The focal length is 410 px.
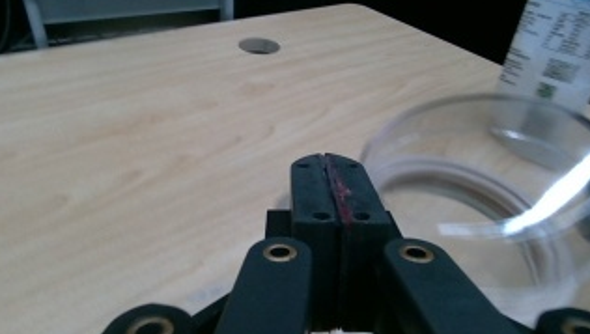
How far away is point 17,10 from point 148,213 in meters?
1.517

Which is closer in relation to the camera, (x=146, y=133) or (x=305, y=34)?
(x=146, y=133)

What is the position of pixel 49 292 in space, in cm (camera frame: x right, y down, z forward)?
(-12.7, 6.5, 20.5)

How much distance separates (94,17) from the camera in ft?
4.778

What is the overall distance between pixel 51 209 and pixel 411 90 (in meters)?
0.349

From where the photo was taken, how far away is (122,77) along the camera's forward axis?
0.383 metres

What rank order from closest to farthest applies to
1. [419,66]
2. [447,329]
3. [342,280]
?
[447,329], [342,280], [419,66]

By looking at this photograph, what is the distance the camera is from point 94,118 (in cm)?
32.7

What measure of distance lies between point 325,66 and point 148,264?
30.8 cm

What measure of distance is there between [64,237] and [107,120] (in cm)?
12.6

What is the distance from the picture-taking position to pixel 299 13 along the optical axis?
1.914 feet

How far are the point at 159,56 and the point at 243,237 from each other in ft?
0.873

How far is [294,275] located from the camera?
0.213 ft

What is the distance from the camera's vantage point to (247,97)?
0.382 metres

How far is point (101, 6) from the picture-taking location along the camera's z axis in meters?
1.448

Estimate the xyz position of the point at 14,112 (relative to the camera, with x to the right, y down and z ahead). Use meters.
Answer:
(-0.229, -0.044, 0.321)

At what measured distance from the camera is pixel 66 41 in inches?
57.47

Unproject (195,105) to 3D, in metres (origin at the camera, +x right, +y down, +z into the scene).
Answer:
(-0.090, -0.055, 0.362)

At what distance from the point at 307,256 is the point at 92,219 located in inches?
8.56

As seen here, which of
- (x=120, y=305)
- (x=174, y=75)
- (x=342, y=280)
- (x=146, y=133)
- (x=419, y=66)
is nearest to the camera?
(x=342, y=280)

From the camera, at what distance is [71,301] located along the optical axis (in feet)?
0.666

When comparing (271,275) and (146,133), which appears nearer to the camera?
(271,275)

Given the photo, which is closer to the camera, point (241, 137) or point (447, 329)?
point (447, 329)
